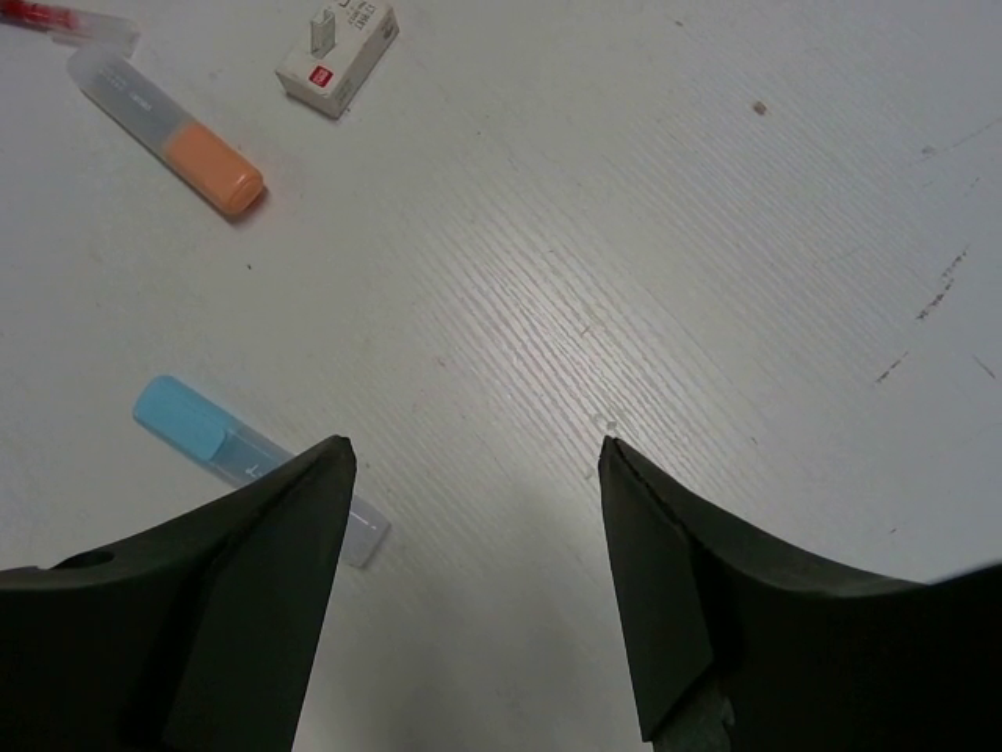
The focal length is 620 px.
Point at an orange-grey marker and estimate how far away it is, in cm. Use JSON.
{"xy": [210, 165], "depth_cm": 26.5}
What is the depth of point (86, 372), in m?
0.270
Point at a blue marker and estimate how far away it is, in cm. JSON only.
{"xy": [196, 426], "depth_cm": 24.8}
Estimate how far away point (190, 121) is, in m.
0.273
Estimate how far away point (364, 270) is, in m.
0.269
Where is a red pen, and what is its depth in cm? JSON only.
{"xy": [71, 27], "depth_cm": 29.8}
